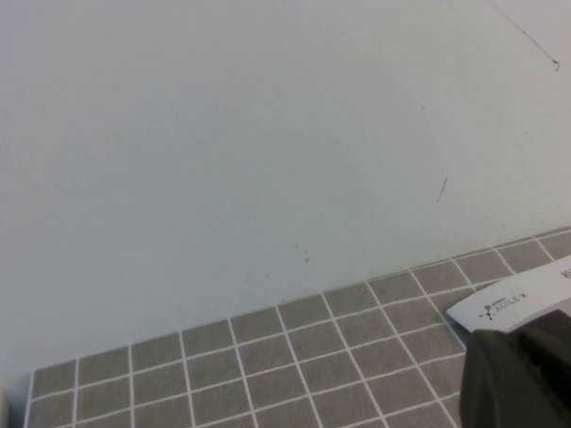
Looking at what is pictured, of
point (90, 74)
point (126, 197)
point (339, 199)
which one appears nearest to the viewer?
point (90, 74)

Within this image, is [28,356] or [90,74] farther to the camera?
[28,356]

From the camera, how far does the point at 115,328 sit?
57.3 centimetres

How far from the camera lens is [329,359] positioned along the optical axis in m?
0.54

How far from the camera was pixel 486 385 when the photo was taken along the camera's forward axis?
95mm

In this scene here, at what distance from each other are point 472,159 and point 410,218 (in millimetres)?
87

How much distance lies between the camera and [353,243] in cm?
60.9

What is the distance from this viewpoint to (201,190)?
519 millimetres

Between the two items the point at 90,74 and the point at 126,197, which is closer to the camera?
the point at 90,74

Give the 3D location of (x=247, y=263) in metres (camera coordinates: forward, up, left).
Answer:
(0.580, -0.051, 0.039)

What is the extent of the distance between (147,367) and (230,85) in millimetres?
285

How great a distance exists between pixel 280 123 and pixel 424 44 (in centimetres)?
14.5

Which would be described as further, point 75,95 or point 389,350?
point 389,350

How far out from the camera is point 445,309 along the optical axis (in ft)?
1.93

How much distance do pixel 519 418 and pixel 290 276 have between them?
531mm

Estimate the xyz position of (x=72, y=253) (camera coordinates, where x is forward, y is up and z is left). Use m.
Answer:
(0.514, -0.035, 0.191)

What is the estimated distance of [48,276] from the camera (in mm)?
519

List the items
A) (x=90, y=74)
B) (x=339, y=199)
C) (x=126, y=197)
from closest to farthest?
(x=90, y=74)
(x=126, y=197)
(x=339, y=199)

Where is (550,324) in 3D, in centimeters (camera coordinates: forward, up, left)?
(54.2, -10.4, -25.0)

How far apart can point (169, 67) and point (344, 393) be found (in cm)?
31.3

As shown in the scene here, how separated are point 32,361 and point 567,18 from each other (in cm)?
60.8

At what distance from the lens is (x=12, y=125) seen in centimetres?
43.9

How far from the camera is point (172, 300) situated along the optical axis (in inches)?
22.69
